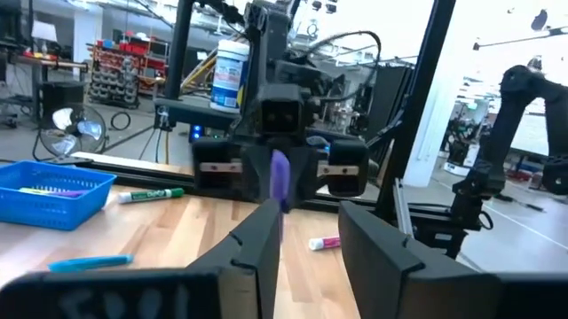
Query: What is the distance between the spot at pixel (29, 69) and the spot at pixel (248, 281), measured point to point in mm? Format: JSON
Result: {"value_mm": 4629}
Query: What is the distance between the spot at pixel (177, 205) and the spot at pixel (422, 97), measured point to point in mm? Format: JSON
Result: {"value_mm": 557}
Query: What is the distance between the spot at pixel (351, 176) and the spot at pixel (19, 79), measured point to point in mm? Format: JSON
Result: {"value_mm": 4517}
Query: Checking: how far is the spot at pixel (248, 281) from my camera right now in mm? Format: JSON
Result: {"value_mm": 54}
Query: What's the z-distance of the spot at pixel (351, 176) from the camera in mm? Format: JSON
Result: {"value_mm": 309}
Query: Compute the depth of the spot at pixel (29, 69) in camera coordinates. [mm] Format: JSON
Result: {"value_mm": 3366}
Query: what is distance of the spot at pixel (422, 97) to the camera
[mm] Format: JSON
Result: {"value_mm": 625}
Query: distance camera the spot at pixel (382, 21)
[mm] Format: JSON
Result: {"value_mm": 4174}
